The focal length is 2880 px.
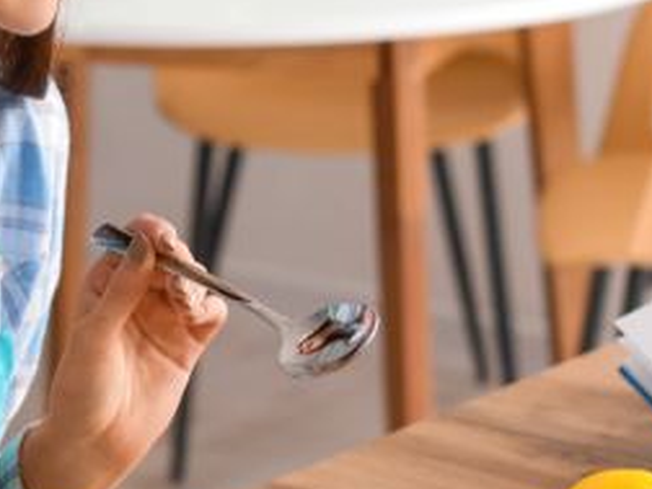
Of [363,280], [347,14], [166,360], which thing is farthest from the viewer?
[363,280]

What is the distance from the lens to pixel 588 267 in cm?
339

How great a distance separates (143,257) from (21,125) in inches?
10.8

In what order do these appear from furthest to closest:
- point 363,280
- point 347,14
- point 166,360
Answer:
point 363,280, point 347,14, point 166,360

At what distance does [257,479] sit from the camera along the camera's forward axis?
400 cm

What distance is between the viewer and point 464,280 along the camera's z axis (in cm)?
423

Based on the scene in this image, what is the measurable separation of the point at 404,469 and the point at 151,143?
10.8 feet

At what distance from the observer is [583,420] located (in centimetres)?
180

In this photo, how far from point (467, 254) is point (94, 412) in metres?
2.70

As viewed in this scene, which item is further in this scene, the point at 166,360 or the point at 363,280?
the point at 363,280

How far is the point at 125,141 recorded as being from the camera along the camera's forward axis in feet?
16.4

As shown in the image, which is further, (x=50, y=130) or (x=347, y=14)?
(x=347, y=14)

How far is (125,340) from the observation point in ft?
5.40

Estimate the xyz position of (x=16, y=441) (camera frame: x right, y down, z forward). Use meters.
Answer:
(-0.18, 0.12, 1.70)

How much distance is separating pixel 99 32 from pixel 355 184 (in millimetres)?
1782

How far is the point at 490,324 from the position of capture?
15.2ft

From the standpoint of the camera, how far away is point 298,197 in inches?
190

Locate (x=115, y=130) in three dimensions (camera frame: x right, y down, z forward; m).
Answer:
(-0.37, -0.20, 5.03)

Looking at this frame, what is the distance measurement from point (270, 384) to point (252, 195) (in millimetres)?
513

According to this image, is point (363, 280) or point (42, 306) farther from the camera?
point (363, 280)

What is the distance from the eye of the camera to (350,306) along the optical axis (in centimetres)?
161

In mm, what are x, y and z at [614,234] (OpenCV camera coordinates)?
(334, -12, 3368)

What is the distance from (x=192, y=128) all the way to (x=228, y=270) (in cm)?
109
